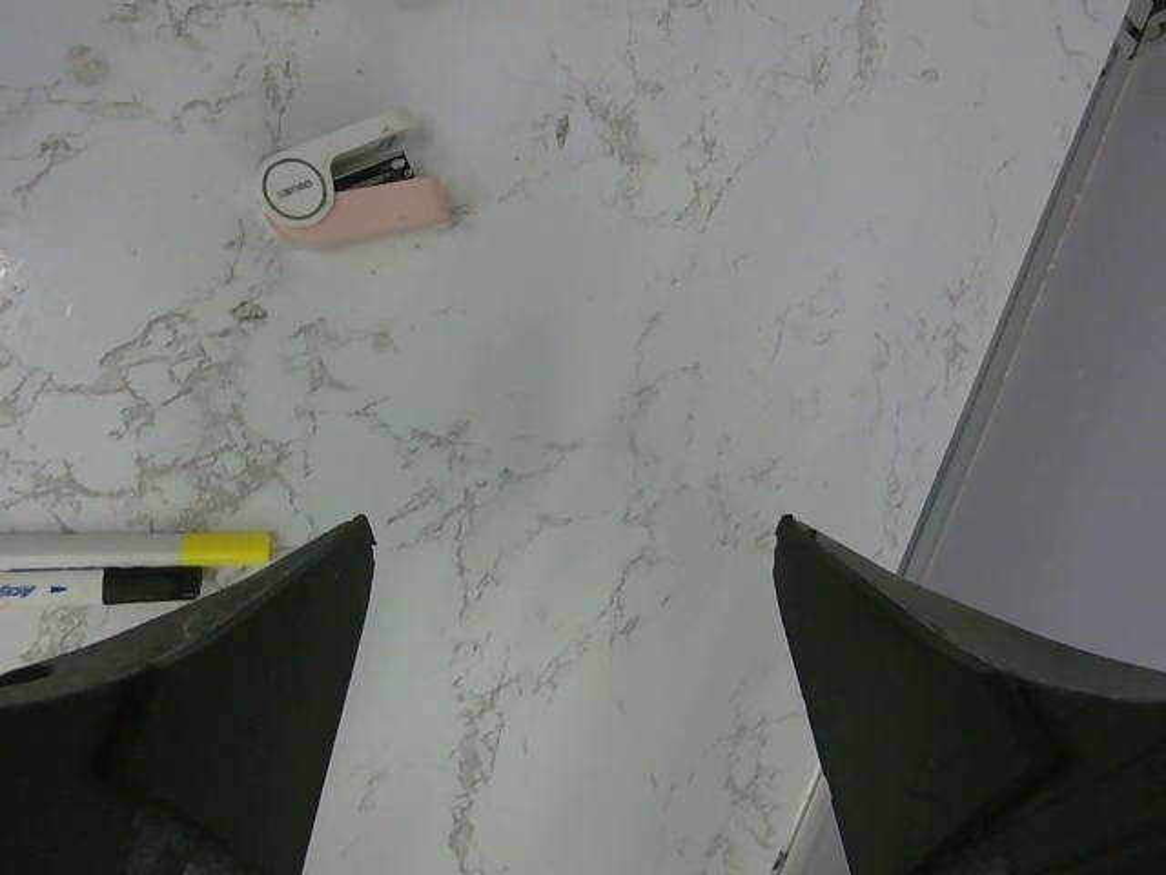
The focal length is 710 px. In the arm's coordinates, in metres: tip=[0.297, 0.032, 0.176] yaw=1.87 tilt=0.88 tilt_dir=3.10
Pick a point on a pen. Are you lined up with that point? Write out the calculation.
Pen: at (82, 587)
Where the gripper would land, going straight down: (431, 470)
Error right in the picture ≈ -0.124 m
Error up in the picture ≈ -0.035 m
Picture right, in the arm's axes = (cos(yaw), sin(yaw)) = (cos(1.87), sin(1.87)) = (-0.295, 0.956)
Picture up, in the arm's axes = (-sin(yaw), cos(yaw)) = (-0.956, -0.295)
Move = error right × picture right + error up × picture up = -0.124 × (-0.295, 0.956) + (-0.035) × (-0.956, -0.295) = (0.070, -0.108) m
Target = tip + move = (0.297, 0.032) + (0.070, -0.108) = (0.367, -0.076) m
Length of the move = √(0.070² + (-0.108)²) = 0.129 m
Lined up (within 0.02 m)? 0.129 ≥ 0.02, so no
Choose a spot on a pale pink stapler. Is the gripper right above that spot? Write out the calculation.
Pale pink stapler: at (347, 186)
Where the gripper would land, going straight down: (431, 470)
Error right in the picture ≈ -0.033 m
Error up in the picture ≈ 0.107 m
Picture right, in the arm's axes = (cos(yaw), sin(yaw)) = (cos(1.87), sin(1.87)) = (-0.295, 0.956)
Picture up, in the arm's axes = (-sin(yaw), cos(yaw)) = (-0.956, -0.295)
Move = error right × picture right + error up × picture up = -0.033 × (-0.295, 0.956) + 0.107 × (-0.956, -0.295) = (-0.093, -0.063) m
Target = tip + move = (0.297, 0.032) + (-0.093, -0.063) = (0.204, -0.031) m
Length of the move = √((-0.093)² + (-0.063)²) = 0.112 m
Lined up (within 0.02 m)? 0.112 ≥ 0.02, so no
